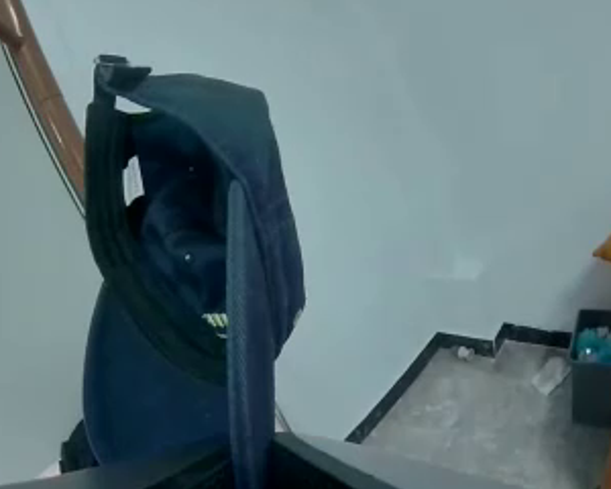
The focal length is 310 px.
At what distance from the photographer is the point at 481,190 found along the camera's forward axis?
1.057 m

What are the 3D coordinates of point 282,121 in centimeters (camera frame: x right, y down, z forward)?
(-6.7, -37.0, 89.3)

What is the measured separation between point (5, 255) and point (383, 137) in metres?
1.314

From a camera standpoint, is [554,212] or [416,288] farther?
[416,288]

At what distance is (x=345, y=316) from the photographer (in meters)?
1.008

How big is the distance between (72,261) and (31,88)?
2.136 feet

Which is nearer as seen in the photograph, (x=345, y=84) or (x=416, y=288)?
(x=345, y=84)

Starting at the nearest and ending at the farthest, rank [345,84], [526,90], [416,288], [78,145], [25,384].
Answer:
[78,145], [25,384], [526,90], [345,84], [416,288]

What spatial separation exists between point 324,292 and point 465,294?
0.700m

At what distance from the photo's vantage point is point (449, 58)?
0.930 meters

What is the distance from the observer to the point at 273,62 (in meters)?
0.885

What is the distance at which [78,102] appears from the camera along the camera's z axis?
22.35 inches

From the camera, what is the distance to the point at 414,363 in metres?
1.240

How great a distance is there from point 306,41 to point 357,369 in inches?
45.49

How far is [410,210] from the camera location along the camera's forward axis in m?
1.207

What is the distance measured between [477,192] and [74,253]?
4.417ft

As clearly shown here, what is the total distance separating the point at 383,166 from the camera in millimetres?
1154

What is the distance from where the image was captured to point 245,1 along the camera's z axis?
32.81 inches

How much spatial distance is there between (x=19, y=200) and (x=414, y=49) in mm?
1326

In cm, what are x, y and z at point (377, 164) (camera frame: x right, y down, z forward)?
(27.1, -30.2, 113.4)

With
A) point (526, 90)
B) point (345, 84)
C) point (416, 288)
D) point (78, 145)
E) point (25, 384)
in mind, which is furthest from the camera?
point (416, 288)

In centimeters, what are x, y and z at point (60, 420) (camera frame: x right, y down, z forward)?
(-72.2, 51.1, 65.7)
